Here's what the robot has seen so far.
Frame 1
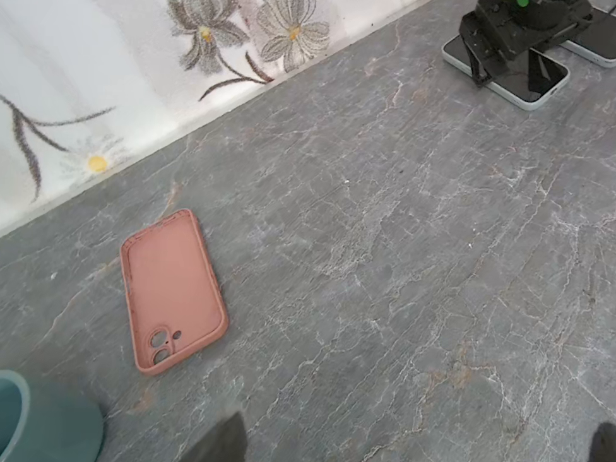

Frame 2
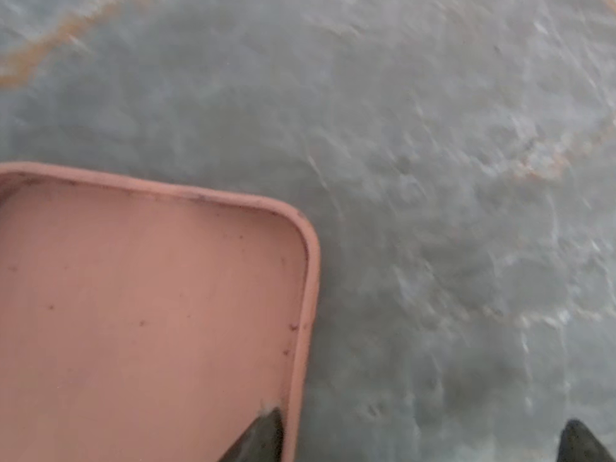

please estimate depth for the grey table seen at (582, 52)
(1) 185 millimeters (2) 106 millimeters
(2)
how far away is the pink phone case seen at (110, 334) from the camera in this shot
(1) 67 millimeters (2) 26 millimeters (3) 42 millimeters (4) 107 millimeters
(4)
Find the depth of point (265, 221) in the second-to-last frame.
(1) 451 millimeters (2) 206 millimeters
(1)
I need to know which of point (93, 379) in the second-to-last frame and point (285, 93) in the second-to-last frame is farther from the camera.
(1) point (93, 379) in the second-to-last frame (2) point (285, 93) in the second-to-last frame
(2)
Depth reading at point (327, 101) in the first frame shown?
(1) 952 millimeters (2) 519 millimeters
(2)
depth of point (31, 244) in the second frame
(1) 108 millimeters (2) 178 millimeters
(1)
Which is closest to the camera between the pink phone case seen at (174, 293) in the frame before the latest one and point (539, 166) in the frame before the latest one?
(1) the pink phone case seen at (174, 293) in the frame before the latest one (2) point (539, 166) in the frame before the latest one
(2)
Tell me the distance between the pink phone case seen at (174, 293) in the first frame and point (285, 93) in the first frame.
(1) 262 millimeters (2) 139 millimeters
(1)
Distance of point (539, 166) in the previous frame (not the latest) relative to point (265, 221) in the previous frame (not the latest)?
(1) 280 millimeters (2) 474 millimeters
(1)
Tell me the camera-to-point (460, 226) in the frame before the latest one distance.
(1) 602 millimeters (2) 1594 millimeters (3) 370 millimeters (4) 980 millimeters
(3)
